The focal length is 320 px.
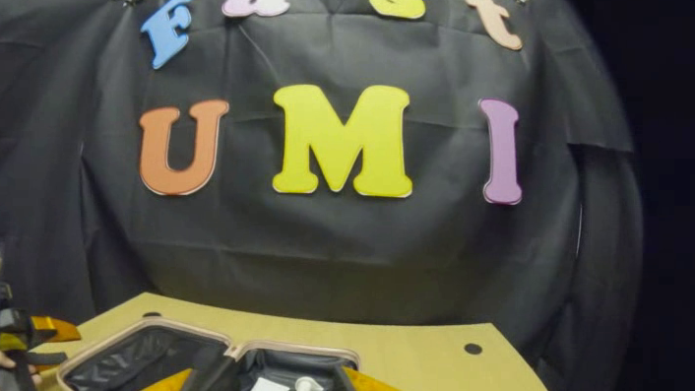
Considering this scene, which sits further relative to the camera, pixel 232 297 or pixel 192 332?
pixel 232 297

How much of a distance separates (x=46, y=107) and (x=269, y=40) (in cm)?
68.4

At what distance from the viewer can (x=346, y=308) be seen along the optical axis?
835 millimetres

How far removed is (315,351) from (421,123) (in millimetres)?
689

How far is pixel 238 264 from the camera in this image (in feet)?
2.546

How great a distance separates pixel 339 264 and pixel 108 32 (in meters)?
1.078

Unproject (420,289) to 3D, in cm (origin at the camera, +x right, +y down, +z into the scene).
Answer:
(21.5, 27.9, 85.6)

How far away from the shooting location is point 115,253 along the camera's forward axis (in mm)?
750

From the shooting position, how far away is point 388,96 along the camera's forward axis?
854 mm

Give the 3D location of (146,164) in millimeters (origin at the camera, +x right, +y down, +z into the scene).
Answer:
(-534, -120, 761)

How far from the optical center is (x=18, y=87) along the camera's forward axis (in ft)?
1.848

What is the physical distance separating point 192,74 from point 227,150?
0.942ft

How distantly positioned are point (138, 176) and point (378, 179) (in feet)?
2.116

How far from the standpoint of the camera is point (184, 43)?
0.765 metres

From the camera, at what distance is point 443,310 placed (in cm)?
85.9

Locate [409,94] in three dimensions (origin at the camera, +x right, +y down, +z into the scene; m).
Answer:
(0.184, -0.322, 0.859)

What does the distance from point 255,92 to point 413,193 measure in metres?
0.508

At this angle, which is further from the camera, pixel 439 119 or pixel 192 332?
pixel 439 119

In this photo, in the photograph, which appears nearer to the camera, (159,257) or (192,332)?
(192,332)

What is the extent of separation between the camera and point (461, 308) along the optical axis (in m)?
0.861

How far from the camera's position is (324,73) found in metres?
0.832
